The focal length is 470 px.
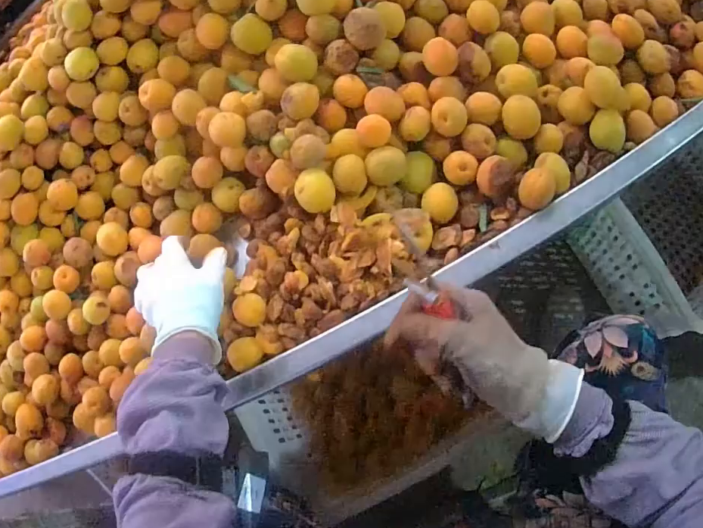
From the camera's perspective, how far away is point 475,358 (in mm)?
302

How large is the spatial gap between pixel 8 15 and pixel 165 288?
3.331ft

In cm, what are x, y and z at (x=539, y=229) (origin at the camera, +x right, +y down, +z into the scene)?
(17.8, -3.1, 40.9)

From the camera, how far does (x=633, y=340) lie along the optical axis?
1.159 ft

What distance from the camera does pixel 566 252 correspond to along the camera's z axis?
2.725ft

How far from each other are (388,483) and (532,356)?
36.5 cm

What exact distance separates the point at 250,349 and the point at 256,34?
0.344m

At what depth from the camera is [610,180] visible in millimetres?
400

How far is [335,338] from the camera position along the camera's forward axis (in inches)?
16.86

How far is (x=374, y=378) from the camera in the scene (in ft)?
2.279

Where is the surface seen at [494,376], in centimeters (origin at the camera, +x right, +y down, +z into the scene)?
(10.0, 7.4, 30.1)

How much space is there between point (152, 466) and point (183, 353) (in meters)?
0.097

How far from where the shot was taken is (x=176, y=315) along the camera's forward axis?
40.9 cm

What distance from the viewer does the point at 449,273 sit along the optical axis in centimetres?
41.4

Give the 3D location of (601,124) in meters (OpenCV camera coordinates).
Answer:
(0.258, -0.136, 0.405)

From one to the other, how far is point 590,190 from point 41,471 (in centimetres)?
71.9

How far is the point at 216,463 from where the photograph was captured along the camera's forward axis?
1.084 ft

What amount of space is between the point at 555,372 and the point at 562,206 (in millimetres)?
169
